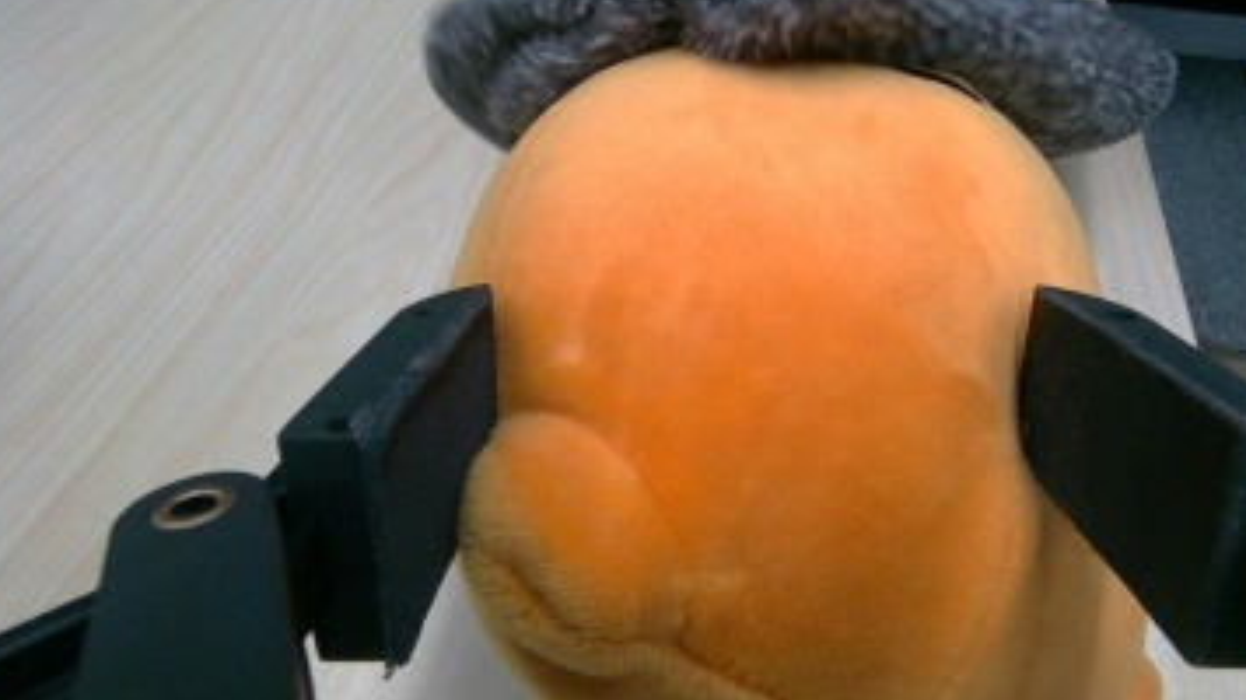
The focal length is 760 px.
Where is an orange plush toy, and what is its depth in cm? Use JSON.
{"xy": [768, 530], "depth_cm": 8.3}
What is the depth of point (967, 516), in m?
0.09
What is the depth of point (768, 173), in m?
0.10
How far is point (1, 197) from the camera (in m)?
0.29
